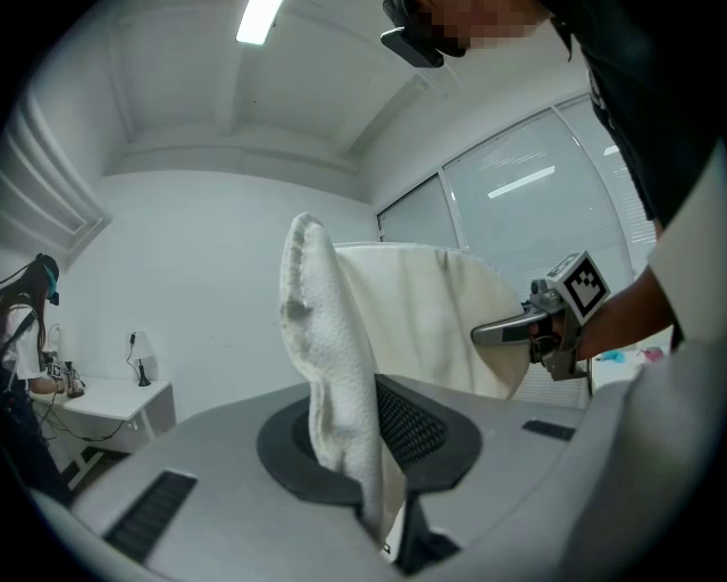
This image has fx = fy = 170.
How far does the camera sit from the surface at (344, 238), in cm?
172.9 cm
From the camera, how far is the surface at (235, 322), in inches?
44.0 in
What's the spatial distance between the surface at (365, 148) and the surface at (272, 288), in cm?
233.4 cm
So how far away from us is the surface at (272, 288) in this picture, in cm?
129.9 cm
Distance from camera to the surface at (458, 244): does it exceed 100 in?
nope
